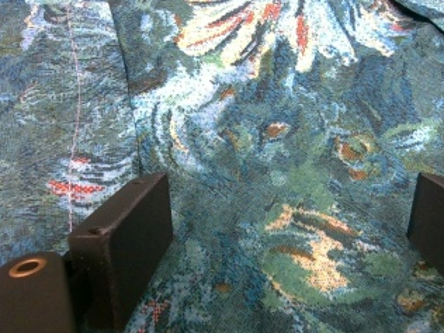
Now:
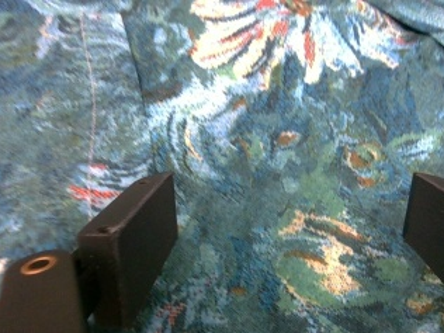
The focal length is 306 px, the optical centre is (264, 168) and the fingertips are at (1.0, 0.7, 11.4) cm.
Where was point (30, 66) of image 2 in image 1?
[14, 58]
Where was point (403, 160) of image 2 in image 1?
[398, 152]
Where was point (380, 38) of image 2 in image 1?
[376, 24]
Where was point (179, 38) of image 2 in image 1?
[165, 24]
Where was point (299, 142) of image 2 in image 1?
[289, 134]
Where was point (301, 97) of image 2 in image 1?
[291, 86]
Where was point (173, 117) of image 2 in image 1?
[158, 108]
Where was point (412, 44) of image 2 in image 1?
[409, 31]
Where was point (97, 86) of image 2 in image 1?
[83, 77]
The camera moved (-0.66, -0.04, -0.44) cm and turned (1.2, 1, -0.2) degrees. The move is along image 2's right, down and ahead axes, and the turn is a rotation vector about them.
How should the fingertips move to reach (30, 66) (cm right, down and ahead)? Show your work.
Match in image 1: (14, 58)
Lens distortion: small
Corrected for the turn = (14, 58) rotated by (-1.2, -1, 0.2) degrees = (7, 63)
Shift in x = 7 - 30 = -23 px
Pixels from centre = 7 - 264 = -257 px
Depth = (focal length * move right - pixels from centre * move ahead) / shift = (306 * (-0.66) - (-257) * (-0.44)) / (-23) = (-201.96 - 113.08) / (-23) = -315.04 / (-23) = 13.7 cm
Right of the camera = (x - centre x) * depth / focal length = (30 - 264) * 13.7 / 306 = -10.5 cm
Down from the camera = (y - centre y) * depth / focal length = (66 - 168) * 13.7 / 306 = -4.6 cm
From the fingertips = (right, down, depth) - fingertips = (-10.5, -4.6, 13.7) - (1.0, 0.7, 11.4) = (-11.5, -5.3, 2.3) cm
Is that point where the fingertips would close? no
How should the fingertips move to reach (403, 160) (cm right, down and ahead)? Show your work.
Match in image 1: (398, 152)
Lens distortion: small, but the point shifts too little to triangulate reliably
Estimated depth ≈ 11.9 cm
Right of the camera = (x - centre x) * depth / focal length = (403 - 264) * 11.9 / 306 = 5.4 cm
Down from the camera = (y - centre y) * depth / focal length = (160 - 168) * 11.9 / 306 = -0.3 cm
From the fingertips = (right, down, depth) - fingertips = (5.4, -0.3, 11.9) - (1.0, 0.7, 11.4) = (4.4, -1.0, 0.5) cm
Is that point where the fingertips would close? maybe
